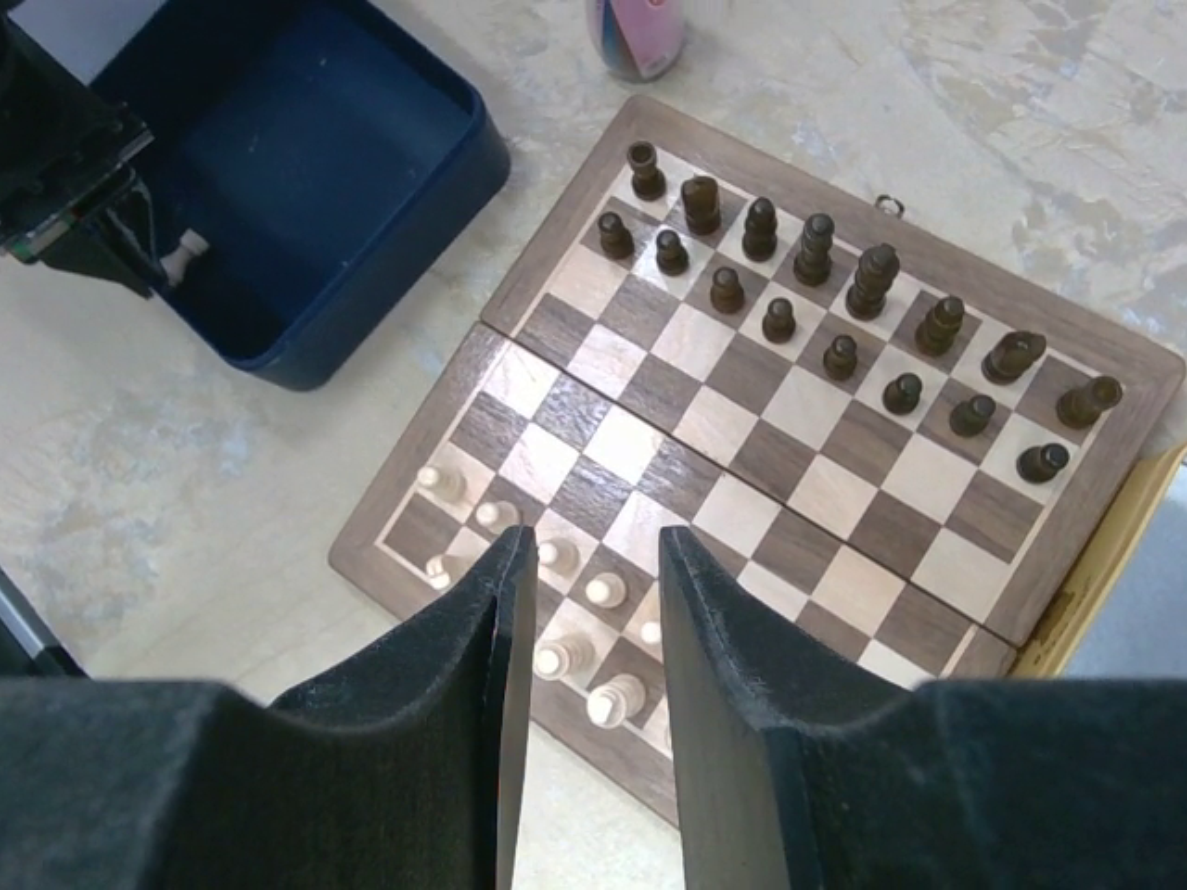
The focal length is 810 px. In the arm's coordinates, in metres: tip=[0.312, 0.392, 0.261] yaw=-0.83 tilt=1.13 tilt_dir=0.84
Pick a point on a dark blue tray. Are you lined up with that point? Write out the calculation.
Dark blue tray: pixel (325, 158)
Spot straight below the gripper: (706, 603)
Gap right in the image: about -0.212 m
Gap up in the image: about 0.255 m
Image right, in the arm's axes = (cos(yaw), sin(yaw)) = (cos(-0.83), sin(-0.83)) = (0.675, -0.738)
Image up, in the arm's axes = (-sin(yaw), cos(yaw)) = (0.738, 0.675)
Move = gap right * image right + gap up * image up = -0.212 * (0.675, -0.738) + 0.255 * (0.738, 0.675) = (0.045, 0.329) m
New position = tip + move = (0.312, 0.392) + (0.045, 0.329) = (0.357, 0.721) m
Distance to move = sqrt(0.045^2 + 0.329^2) = 0.332 m
Lined up (within 0.02 m)? 0.332 >= 0.02, so no
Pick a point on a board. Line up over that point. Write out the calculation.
Board: pixel (553, 453)
Spot straight below the gripper: (706, 603)
Gap right in the image: about -0.068 m
Gap up in the image: about 0.069 m
Image right, in the arm's axes = (cos(yaw), sin(yaw)) = (cos(-0.83), sin(-0.83)) = (0.675, -0.738)
Image up, in the arm's axes = (-sin(yaw), cos(yaw)) = (0.738, 0.675)
Move = gap right * image right + gap up * image up = -0.068 * (0.675, -0.738) + 0.069 * (0.738, 0.675) = (0.005, 0.097) m
New position = tip + move = (0.312, 0.392) + (0.005, 0.097) = (0.317, 0.489) m
Distance to move = sqrt(0.005^2 + 0.097^2) = 0.097 m
Lined up to begin with (within 0.02 m)? 0.097 >= 0.02, so no
